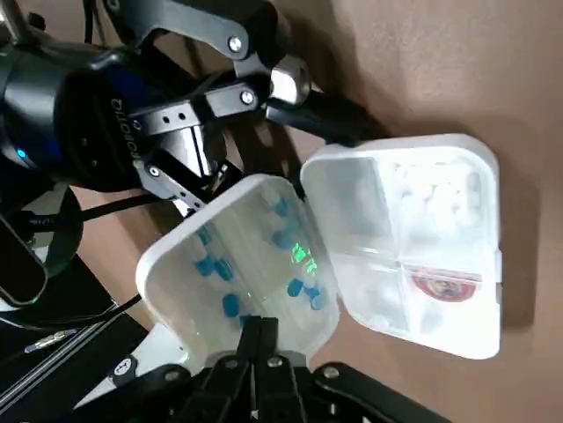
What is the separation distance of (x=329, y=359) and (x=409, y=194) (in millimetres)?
226

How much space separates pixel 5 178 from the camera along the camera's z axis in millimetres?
166

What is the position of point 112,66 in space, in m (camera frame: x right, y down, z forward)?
(-0.073, -0.063, 0.144)

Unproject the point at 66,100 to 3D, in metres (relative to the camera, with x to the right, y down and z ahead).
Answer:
(-0.093, -0.048, 0.145)

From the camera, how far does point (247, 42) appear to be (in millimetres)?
117

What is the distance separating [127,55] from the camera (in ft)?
0.466

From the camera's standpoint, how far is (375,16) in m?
0.117

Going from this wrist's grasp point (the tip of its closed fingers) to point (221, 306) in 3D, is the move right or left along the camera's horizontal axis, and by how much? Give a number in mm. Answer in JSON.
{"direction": "left", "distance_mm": 19}

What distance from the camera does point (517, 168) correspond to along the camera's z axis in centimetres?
11.5

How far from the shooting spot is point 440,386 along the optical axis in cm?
22.2

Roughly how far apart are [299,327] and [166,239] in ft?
0.268

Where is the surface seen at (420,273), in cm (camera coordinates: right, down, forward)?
(6.2, 2.7, 15.2)

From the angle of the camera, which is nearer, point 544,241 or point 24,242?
point 544,241

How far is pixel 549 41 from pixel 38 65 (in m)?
0.188

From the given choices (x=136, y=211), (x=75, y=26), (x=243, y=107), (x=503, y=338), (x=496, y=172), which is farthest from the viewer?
(x=136, y=211)

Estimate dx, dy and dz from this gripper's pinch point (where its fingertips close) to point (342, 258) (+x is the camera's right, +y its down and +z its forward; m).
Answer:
(0.040, -0.031, 0.024)

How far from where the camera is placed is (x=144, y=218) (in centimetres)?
42.0

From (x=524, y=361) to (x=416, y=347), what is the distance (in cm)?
6.1

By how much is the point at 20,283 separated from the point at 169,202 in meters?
0.177

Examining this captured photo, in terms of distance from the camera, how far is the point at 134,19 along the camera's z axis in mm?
129

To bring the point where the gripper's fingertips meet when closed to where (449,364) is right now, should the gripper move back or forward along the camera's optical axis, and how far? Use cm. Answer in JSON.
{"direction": "forward", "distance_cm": 4.6}

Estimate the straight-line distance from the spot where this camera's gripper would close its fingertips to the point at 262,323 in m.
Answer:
0.018

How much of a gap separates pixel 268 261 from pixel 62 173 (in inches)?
4.25

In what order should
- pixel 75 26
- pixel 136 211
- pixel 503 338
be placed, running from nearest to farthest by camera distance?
pixel 503 338
pixel 75 26
pixel 136 211

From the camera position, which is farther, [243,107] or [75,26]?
[75,26]

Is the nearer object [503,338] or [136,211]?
[503,338]

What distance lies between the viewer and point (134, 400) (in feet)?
0.297
